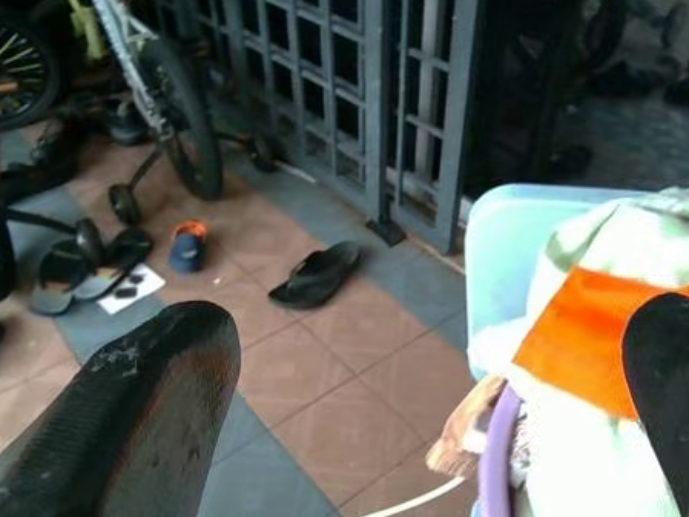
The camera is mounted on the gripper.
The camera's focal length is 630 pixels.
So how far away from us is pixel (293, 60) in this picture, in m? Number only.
1.41
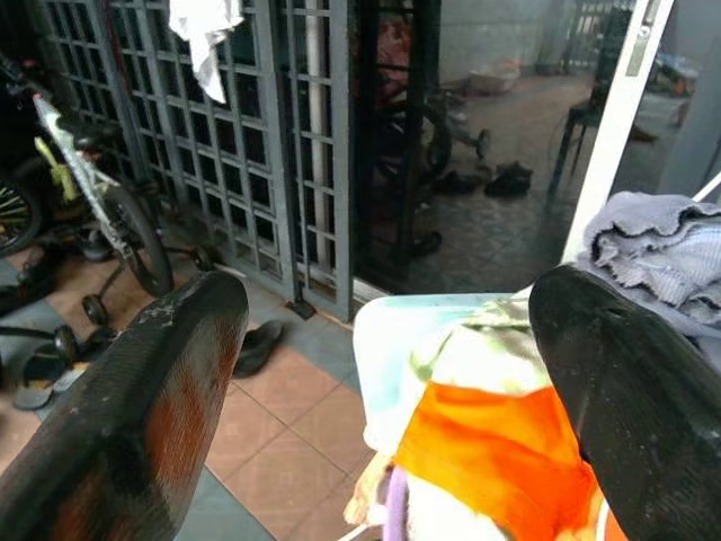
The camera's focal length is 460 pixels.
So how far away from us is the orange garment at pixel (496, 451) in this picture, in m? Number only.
0.26
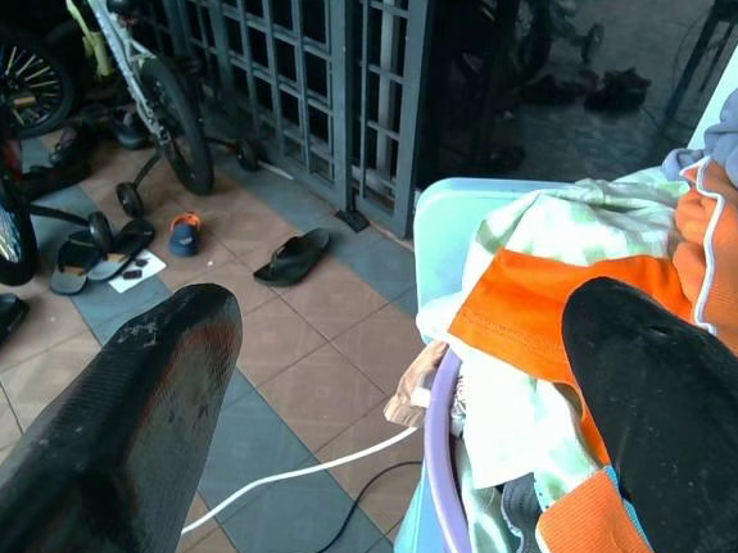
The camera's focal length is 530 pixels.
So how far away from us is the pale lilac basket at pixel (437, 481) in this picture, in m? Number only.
0.30
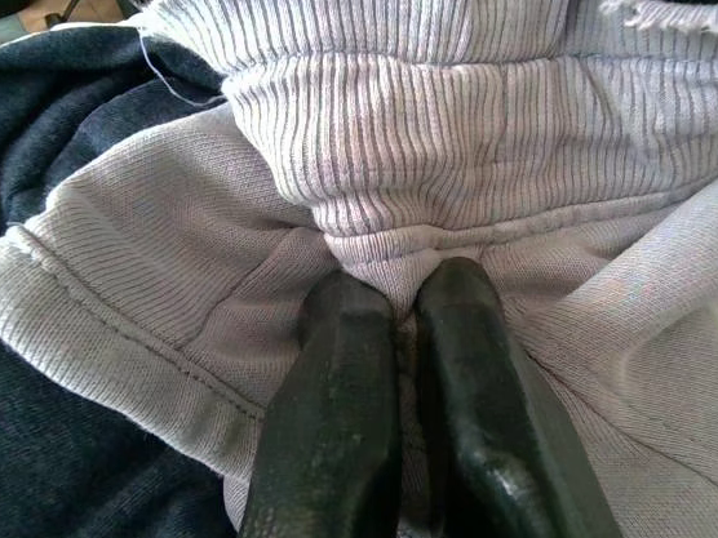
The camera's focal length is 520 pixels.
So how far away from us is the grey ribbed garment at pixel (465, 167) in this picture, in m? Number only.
0.09
